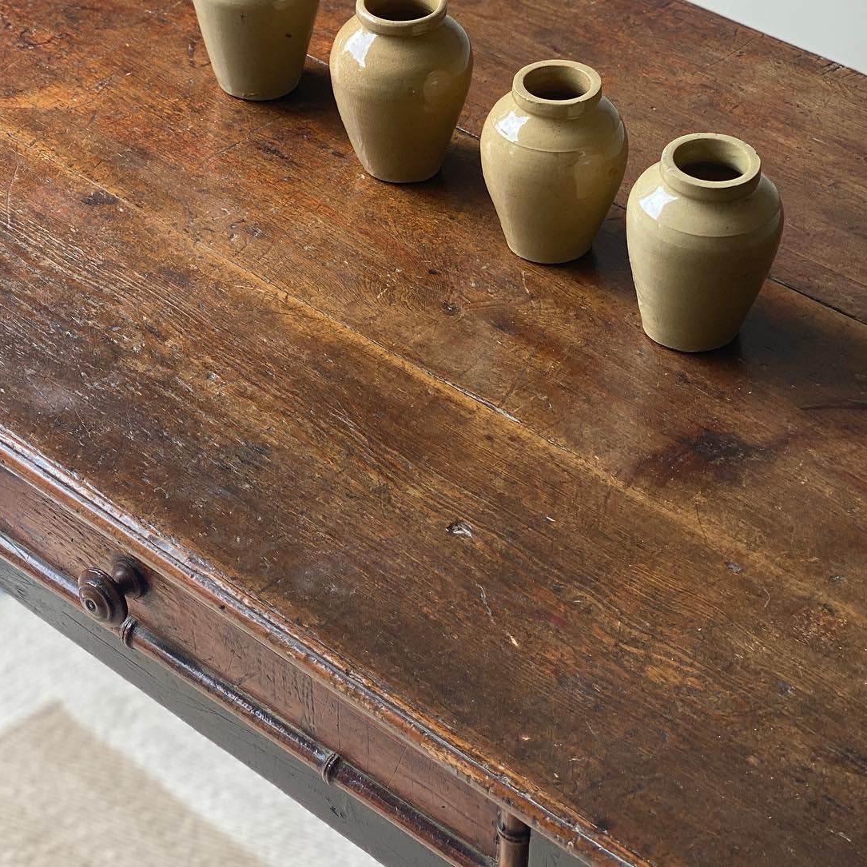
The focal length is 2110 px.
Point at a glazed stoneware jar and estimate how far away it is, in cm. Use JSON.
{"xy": [701, 240], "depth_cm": 108.1}
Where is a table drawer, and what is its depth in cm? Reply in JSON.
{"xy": [155, 608], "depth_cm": 111.2}
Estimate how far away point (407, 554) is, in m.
1.022
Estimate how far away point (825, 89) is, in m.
1.338
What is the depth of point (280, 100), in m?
1.321
